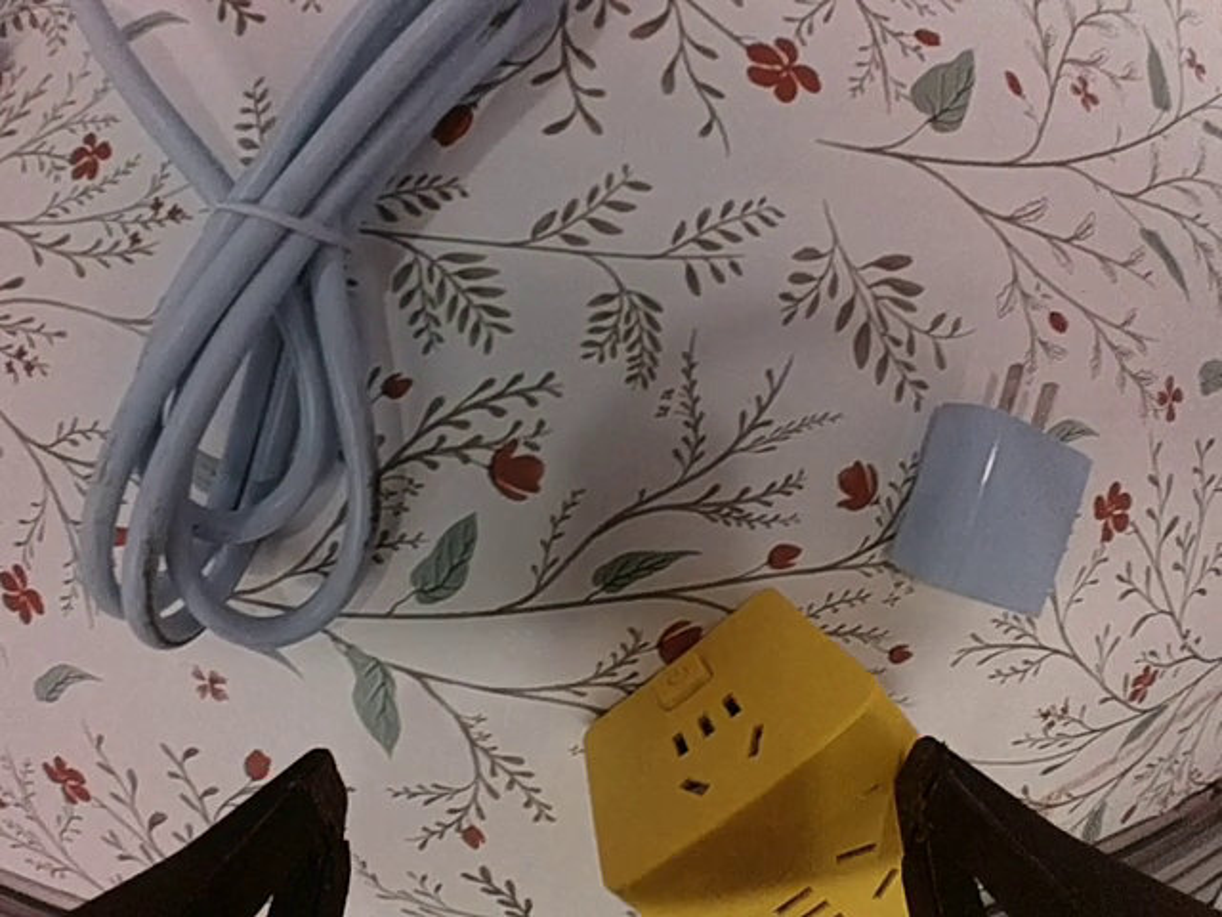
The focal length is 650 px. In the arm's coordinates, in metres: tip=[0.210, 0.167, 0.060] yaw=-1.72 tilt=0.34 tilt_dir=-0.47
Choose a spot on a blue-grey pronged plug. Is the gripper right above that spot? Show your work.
Blue-grey pronged plug: at (993, 507)
Spot straight below the gripper: (592, 653)
Error right in the image ≈ 0.089 m
Error up in the image ≈ 0.035 m
Image right, in the arm's axes = (cos(yaw), sin(yaw)) = (cos(-1.72), sin(-1.72)) = (-0.149, -0.989)
Image up, in the arm's axes = (-sin(yaw), cos(yaw)) = (0.989, -0.149)
Move = error right * image right + error up * image up = 0.089 * (-0.149, -0.989) + 0.035 * (0.989, -0.149) = (0.021, -0.093) m
Target = tip + move = (0.210, 0.167) + (0.021, -0.093) = (0.231, 0.074) m
Length of the move = sqrt(0.021^2 + (-0.093)^2) = 0.095 m
Lined up (within 0.02 m)? 0.095 >= 0.02, so no
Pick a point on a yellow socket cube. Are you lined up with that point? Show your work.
Yellow socket cube: at (755, 784)
Spot straight below the gripper: (592, 653)
Error right in the image ≈ 0.022 m
Error up in the image ≈ -0.002 m
Image right, in the arm's axes = (cos(yaw), sin(yaw)) = (cos(-1.72), sin(-1.72)) = (-0.149, -0.989)
Image up, in the arm's axes = (-sin(yaw), cos(yaw)) = (0.989, -0.149)
Move = error right * image right + error up * image up = 0.022 * (-0.149, -0.989) + (-0.002) * (0.989, -0.149) = (-0.005, -0.021) m
Target = tip + move = (0.210, 0.167) + (-0.005, -0.021) = (0.205, 0.146) m
Length of the move = sqrt((-0.005)^2 + (-0.021)^2) = 0.022 m
Lined up (within 0.02 m)? 0.022 >= 0.02, so no
